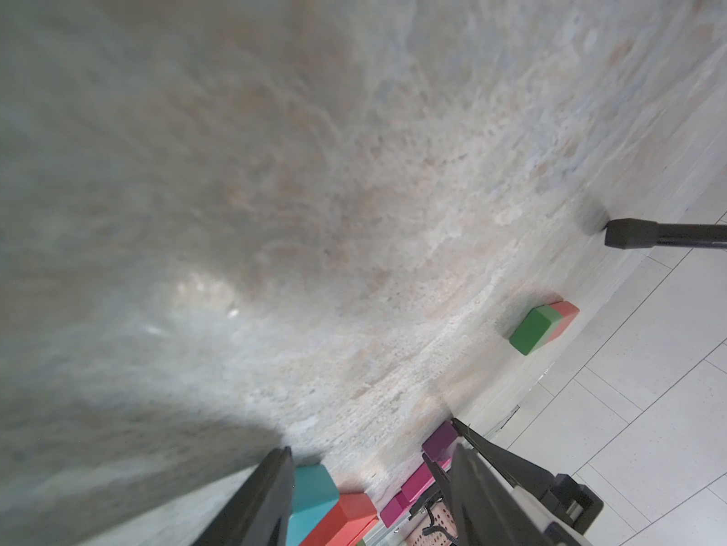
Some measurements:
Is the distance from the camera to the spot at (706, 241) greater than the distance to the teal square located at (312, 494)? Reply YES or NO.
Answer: YES
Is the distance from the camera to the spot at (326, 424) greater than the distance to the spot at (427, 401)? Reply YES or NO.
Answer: NO
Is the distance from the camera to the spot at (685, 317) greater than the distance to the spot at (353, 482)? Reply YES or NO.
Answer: YES
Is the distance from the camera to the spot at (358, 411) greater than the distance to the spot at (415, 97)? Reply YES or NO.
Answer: YES
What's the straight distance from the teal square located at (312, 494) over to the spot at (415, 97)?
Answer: 11.7cm
